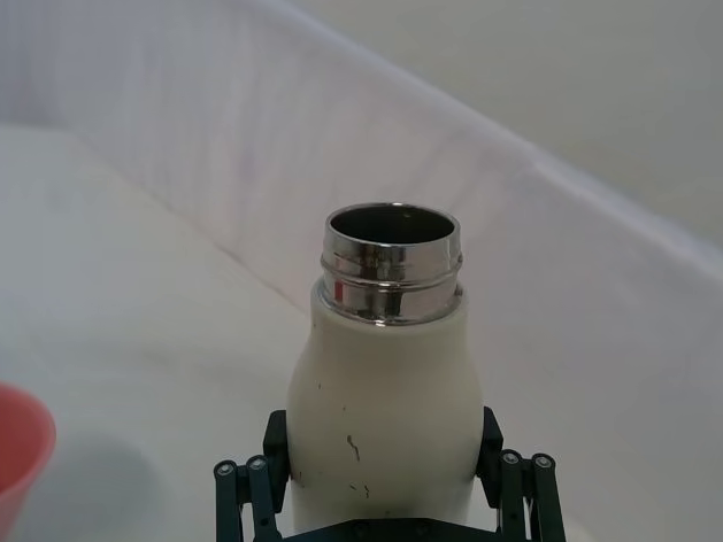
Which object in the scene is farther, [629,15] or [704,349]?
[629,15]

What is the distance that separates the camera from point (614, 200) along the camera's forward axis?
40.5 cm

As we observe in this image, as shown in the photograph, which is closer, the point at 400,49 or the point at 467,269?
the point at 467,269

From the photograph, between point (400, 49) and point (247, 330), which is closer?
point (247, 330)

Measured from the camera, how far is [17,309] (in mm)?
364

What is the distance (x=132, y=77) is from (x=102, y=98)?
0.216 ft

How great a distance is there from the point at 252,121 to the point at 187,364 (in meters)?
0.29

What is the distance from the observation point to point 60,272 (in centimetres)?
42.3

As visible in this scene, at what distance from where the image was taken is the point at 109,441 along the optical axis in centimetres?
30.4

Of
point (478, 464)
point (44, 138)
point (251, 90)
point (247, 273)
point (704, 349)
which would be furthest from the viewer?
point (44, 138)

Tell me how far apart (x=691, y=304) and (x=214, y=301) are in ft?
1.51

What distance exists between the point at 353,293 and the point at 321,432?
0.152 ft

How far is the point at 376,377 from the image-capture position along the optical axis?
12.5cm

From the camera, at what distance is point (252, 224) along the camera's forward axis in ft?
1.85

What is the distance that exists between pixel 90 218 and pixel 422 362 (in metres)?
0.53

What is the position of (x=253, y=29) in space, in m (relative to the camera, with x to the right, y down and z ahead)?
(-0.120, -0.270, 0.506)

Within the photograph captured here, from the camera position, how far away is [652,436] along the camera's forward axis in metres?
0.42

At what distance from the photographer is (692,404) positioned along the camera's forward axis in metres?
0.40

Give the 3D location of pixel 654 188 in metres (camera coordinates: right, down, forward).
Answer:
(0.292, -0.082, 0.446)

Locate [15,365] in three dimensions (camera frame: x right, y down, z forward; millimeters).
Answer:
(-247, 68, 321)

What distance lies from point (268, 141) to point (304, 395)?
441mm

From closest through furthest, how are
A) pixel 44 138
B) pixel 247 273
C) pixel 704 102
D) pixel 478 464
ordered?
pixel 478 464 → pixel 704 102 → pixel 247 273 → pixel 44 138

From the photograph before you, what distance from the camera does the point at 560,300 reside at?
16.93 inches
